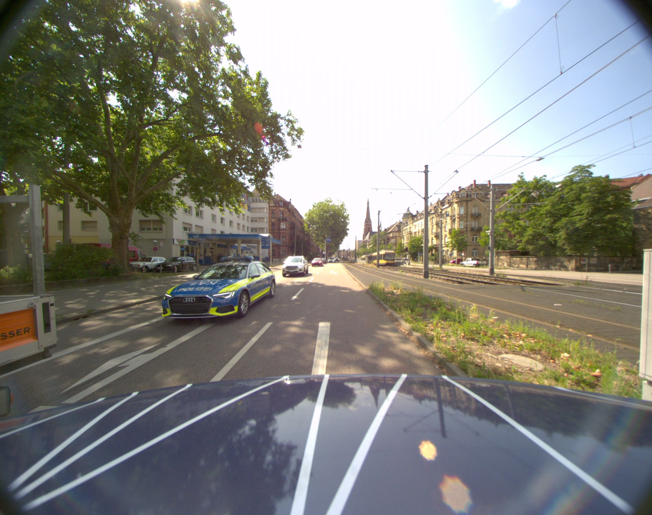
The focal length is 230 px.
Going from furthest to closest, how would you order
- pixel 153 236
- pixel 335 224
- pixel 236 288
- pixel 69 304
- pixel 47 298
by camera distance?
pixel 335 224 > pixel 153 236 > pixel 47 298 > pixel 69 304 > pixel 236 288

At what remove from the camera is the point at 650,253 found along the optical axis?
24356 mm

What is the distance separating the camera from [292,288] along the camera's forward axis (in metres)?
12.1

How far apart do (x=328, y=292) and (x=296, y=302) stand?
2379 millimetres

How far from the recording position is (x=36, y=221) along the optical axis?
35.2 metres

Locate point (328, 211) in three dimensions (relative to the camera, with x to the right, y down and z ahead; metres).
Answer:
(0.29, -14.50, 68.52)

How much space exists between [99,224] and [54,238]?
7.00 metres

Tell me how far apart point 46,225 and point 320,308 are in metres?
48.9

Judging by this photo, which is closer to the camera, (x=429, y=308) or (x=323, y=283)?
(x=429, y=308)

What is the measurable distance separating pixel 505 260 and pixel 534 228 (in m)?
5.69

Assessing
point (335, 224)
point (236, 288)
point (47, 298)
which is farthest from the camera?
point (335, 224)

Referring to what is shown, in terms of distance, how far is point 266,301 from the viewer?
8.76m

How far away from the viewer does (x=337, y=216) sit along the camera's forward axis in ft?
231

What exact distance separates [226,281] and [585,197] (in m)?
36.9

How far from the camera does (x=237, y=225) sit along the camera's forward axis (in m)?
53.8

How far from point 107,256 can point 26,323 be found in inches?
572

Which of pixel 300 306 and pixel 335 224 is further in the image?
pixel 335 224

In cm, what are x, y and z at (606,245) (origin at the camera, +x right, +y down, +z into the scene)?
(2885, -148, 2369)

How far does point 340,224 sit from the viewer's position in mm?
74576

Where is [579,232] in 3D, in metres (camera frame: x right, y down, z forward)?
(27.12, -2.91, 24.63)

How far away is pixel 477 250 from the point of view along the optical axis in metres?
58.7

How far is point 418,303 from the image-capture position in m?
7.24
